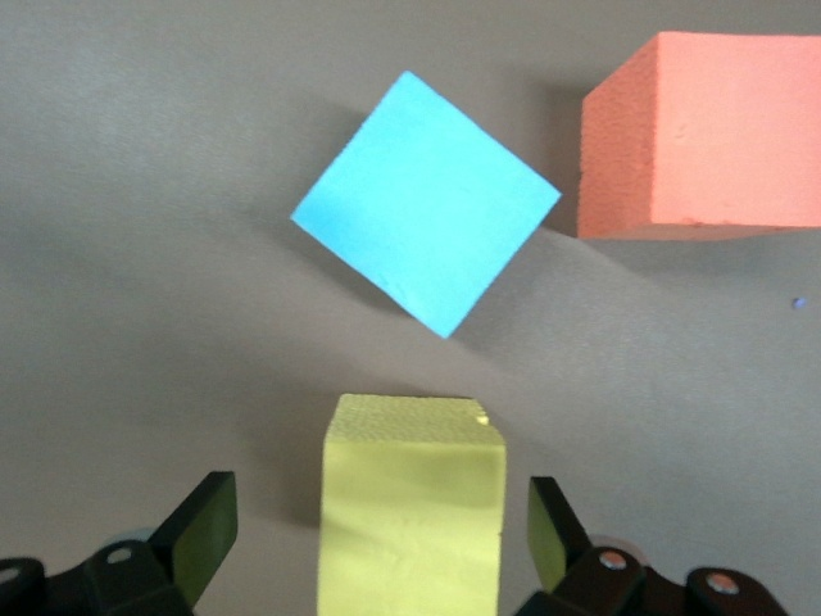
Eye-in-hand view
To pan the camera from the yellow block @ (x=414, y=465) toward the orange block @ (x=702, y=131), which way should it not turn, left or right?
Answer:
left
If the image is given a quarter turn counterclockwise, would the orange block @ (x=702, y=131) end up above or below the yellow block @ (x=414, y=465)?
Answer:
above
